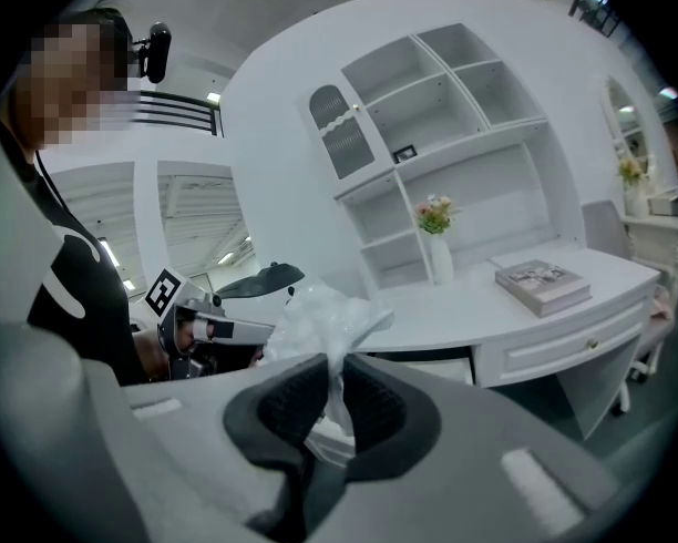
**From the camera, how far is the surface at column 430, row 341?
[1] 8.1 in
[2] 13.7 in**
2

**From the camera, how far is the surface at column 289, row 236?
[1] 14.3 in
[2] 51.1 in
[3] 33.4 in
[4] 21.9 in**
2

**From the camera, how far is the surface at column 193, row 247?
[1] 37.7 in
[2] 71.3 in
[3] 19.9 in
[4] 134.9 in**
4

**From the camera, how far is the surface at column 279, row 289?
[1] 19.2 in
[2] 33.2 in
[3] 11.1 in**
2

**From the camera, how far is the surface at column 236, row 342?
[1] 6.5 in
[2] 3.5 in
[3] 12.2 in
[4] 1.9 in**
1

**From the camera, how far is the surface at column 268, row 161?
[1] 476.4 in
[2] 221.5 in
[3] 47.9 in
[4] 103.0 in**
3

